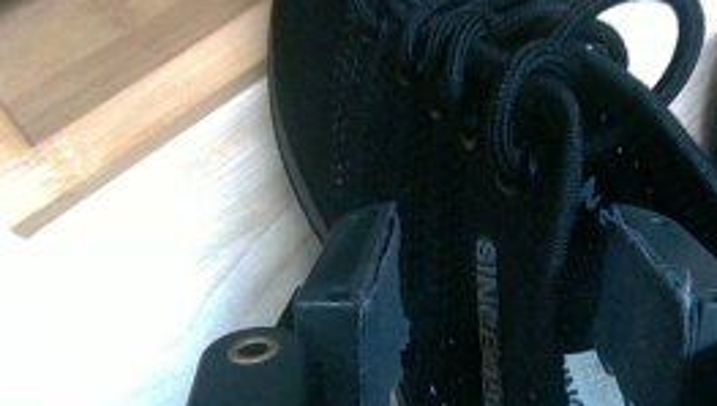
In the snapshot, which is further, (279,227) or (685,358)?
(279,227)

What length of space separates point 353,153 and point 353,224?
0.217ft

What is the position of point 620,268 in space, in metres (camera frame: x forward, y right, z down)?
(0.088, 0.041, 0.010)

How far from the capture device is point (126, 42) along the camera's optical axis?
23.3cm

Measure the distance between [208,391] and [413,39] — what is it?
0.309 ft

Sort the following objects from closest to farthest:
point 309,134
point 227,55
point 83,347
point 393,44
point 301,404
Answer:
point 301,404 < point 393,44 < point 309,134 < point 83,347 < point 227,55

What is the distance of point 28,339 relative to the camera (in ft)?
0.663

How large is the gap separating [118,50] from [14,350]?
10.8cm

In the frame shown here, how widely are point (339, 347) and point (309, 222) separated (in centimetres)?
12.6

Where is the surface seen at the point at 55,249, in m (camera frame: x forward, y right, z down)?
(0.212, -0.099, 0.016)

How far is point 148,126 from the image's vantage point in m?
0.215

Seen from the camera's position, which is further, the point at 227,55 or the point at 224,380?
the point at 227,55

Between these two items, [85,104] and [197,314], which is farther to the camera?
[85,104]

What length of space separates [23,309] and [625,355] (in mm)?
190

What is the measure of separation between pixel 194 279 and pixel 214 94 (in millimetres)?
65

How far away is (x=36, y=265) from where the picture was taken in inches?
8.28

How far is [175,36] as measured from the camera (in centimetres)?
23.3

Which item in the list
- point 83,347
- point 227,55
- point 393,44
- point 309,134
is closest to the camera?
point 393,44

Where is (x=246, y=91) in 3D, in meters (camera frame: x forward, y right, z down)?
(0.230, -0.040, -0.041)

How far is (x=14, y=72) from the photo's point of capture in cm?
23.0

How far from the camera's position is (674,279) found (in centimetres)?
7.3

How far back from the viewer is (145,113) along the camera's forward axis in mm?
217

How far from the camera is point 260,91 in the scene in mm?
229
